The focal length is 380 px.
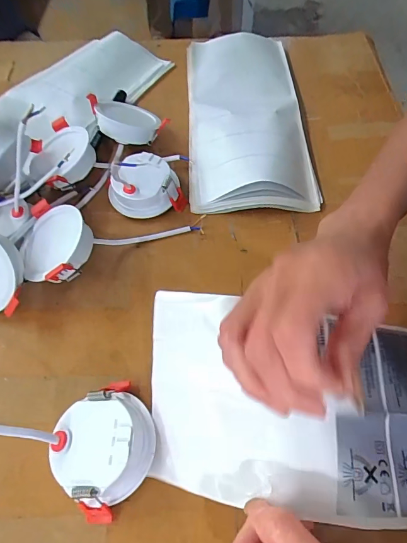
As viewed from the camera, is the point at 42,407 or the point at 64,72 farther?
the point at 64,72

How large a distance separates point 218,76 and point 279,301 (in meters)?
0.384

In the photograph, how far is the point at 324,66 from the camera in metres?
0.504

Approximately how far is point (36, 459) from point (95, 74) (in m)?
0.450

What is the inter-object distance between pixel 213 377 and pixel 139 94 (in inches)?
15.45

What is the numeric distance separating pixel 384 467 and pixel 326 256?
15.0 centimetres

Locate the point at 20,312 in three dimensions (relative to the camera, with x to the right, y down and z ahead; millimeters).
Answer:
(-159, 36, 326)

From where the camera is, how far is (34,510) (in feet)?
0.826

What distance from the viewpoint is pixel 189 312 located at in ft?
0.829

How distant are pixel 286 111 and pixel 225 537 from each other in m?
0.428

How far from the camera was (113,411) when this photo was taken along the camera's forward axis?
0.253 metres

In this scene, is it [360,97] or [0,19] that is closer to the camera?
[360,97]

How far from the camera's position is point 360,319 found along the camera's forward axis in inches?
7.60

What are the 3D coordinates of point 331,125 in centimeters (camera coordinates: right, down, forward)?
(15.6, -17.7, 45.7)

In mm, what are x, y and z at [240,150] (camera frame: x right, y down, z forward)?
(39, -128, 396)

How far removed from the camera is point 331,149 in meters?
0.433

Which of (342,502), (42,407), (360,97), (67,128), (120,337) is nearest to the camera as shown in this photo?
(342,502)

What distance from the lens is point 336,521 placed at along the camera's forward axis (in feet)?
0.726

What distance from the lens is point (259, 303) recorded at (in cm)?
19.1

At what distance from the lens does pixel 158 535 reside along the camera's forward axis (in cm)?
24.4

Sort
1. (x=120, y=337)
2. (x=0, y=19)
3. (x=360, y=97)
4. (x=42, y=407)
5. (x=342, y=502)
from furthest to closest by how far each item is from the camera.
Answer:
(x=0, y=19), (x=360, y=97), (x=120, y=337), (x=42, y=407), (x=342, y=502)

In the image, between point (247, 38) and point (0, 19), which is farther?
point (0, 19)

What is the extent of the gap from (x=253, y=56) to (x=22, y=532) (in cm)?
54.8
